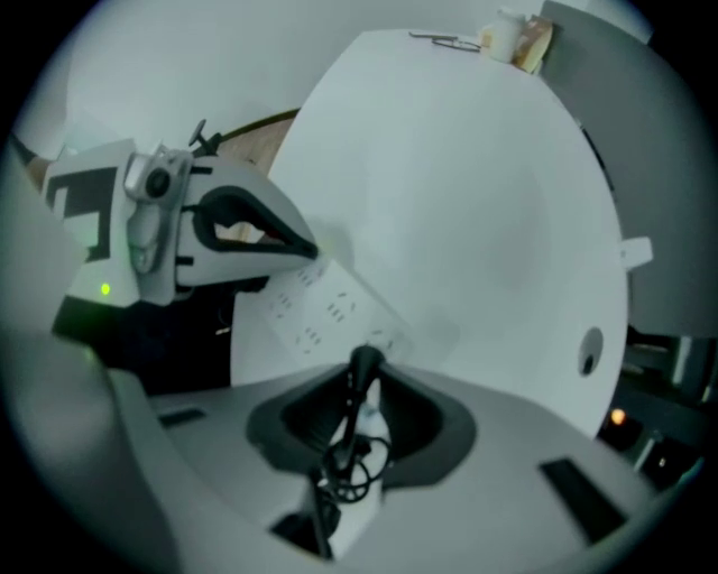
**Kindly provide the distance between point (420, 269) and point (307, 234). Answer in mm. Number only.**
108

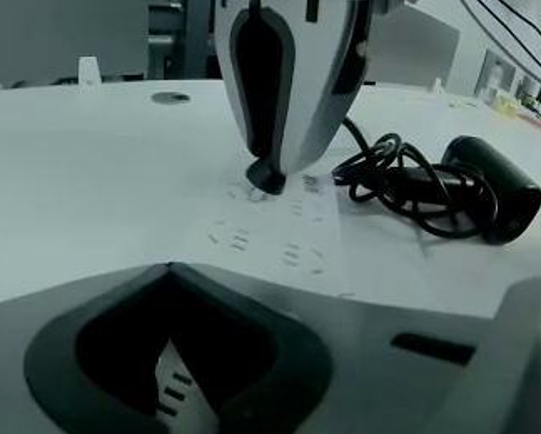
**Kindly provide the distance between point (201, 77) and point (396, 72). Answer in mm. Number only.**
629

